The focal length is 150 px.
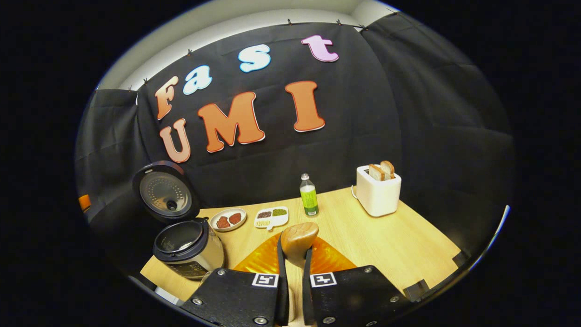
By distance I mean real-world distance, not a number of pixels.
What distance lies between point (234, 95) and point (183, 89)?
431 mm

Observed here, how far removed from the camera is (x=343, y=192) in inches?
29.29

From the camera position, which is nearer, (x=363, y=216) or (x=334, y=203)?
(x=363, y=216)

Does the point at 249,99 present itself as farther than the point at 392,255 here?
Yes

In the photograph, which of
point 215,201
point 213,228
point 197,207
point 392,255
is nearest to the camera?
point 392,255

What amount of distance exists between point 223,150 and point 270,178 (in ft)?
1.113

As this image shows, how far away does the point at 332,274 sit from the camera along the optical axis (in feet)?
0.204

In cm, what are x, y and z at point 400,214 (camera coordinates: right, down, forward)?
(41.7, 21.5, 41.5)

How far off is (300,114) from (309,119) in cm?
5.5

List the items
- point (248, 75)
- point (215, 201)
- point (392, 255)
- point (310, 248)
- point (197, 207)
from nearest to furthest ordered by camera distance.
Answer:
point (310, 248), point (392, 255), point (197, 207), point (248, 75), point (215, 201)

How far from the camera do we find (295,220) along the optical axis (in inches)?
23.28

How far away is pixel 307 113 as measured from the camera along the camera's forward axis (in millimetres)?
730

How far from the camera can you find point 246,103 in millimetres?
726

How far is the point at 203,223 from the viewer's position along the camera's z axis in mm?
401

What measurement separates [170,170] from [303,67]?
0.829 meters

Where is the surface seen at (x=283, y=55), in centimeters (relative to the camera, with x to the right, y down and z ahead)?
(-4.6, -71.4, 64.0)

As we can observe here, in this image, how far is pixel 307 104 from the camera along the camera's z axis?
2.350ft

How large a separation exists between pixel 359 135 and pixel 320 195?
1.430 feet

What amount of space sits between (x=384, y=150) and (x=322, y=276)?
2.919 feet

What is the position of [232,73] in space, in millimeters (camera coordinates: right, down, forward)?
(-341, -601, 673)

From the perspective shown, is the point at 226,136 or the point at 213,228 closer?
the point at 213,228

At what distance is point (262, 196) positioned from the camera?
876 millimetres

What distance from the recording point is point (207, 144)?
2.624ft
